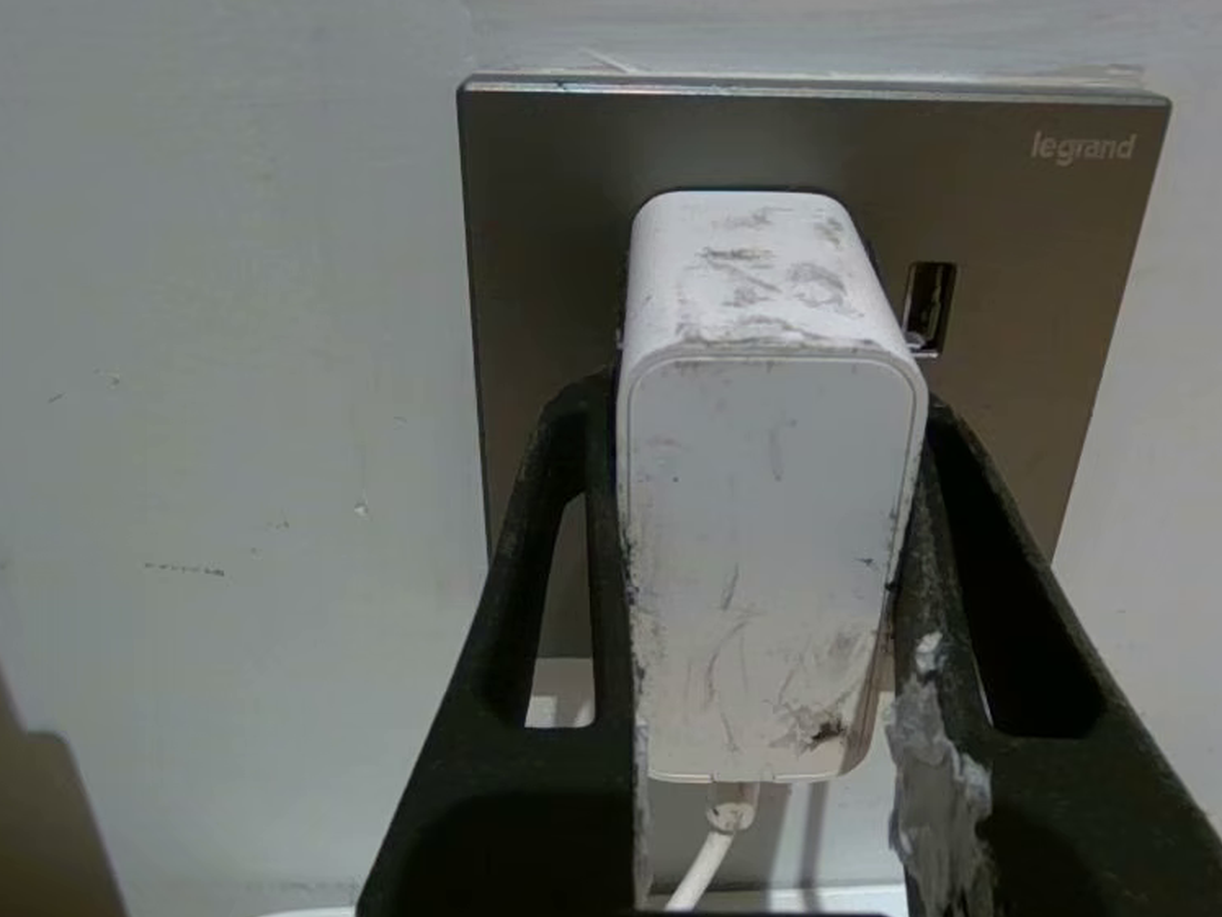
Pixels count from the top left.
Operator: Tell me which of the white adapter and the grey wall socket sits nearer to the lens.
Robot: the white adapter
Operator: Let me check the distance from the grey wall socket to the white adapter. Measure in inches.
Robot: 2.4 inches
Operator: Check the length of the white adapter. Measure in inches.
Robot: 2.8 inches
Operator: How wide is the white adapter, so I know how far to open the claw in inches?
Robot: 1.2 inches
